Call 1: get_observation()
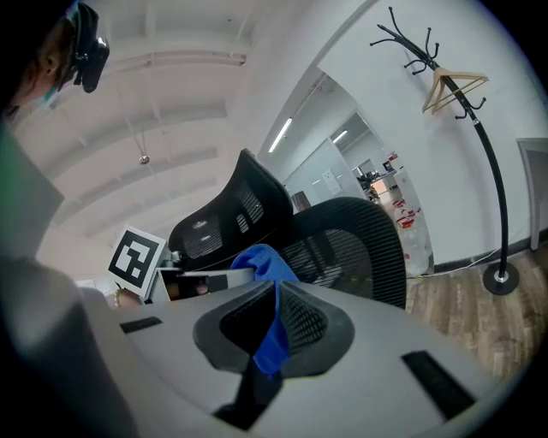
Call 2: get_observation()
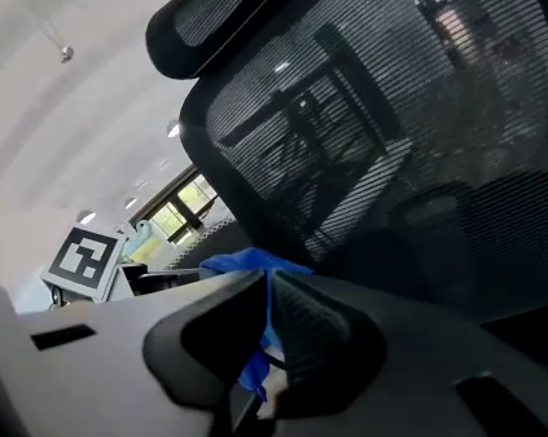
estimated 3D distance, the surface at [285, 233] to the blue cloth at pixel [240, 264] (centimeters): 9.1
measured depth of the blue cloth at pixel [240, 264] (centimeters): 20.7
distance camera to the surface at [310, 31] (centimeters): 13.8
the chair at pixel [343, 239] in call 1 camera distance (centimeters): 16.0
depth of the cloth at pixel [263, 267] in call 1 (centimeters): 14.7
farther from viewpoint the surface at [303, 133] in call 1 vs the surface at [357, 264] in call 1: surface at [303, 133] in call 1
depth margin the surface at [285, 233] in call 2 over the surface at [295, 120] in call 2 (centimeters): 8.0
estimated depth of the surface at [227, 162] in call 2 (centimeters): 27.0
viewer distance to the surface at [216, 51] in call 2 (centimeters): 18.0
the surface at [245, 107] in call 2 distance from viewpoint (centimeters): 21.6
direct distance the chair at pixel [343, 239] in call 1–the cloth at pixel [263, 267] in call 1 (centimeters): 10.7
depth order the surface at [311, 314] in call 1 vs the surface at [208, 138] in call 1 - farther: surface at [208, 138] in call 1
